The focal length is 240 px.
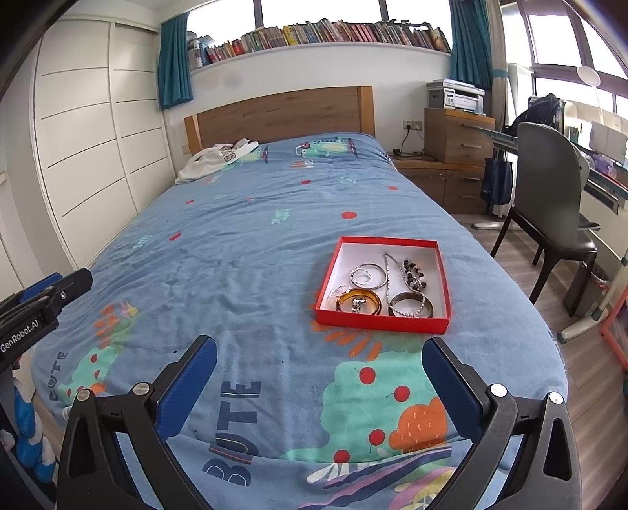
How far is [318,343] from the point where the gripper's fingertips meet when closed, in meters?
0.23

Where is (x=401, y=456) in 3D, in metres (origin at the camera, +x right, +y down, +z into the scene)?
(0.091, 0.210, 0.197)

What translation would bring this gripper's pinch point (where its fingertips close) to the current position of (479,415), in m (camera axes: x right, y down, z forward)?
(0.049, 0.010, -0.076)

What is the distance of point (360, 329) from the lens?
1.162 ft

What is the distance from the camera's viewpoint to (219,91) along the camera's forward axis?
1492 millimetres

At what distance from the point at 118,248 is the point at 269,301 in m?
0.78

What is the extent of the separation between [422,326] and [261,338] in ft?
0.80

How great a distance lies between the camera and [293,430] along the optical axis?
246 mm

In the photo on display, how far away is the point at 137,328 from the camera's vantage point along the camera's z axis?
15.34 inches

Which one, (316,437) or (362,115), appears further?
(362,115)

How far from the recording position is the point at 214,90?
1.48m

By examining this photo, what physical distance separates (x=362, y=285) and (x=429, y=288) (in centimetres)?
12.3

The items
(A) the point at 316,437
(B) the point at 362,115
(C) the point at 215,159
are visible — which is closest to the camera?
(A) the point at 316,437

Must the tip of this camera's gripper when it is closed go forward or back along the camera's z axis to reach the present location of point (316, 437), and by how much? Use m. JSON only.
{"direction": "forward", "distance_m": 0.110}

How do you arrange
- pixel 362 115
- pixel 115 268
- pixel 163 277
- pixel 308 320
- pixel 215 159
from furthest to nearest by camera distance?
pixel 362 115 → pixel 215 159 → pixel 115 268 → pixel 163 277 → pixel 308 320

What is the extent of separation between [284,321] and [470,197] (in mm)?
1900

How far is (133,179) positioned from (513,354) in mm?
2109

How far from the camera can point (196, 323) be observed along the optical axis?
1.279ft

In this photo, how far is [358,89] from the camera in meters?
1.49

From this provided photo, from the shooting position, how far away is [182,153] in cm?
179.4

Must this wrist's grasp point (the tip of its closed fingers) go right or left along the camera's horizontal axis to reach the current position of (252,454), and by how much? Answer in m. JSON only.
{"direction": "left", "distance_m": 0.084}

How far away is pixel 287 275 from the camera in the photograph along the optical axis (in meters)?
0.47

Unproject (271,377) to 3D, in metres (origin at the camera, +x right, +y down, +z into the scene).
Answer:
(-0.066, 0.151, 0.303)

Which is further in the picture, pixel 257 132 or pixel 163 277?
pixel 257 132

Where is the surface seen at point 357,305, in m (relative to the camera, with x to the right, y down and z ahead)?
(0.061, 0.061, 0.387)

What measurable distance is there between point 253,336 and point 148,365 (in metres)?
0.21

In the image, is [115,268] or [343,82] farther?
[343,82]
